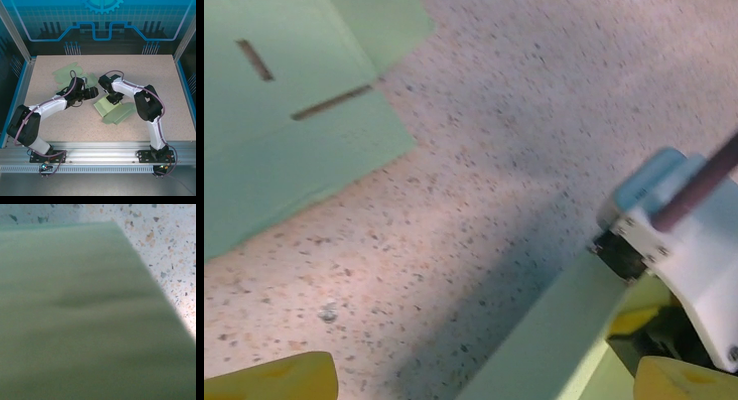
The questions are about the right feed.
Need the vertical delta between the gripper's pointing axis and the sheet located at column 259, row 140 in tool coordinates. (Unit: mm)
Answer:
31 mm up
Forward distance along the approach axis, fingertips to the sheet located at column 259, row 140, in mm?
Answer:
99 mm
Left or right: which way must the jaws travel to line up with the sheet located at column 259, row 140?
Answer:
Left
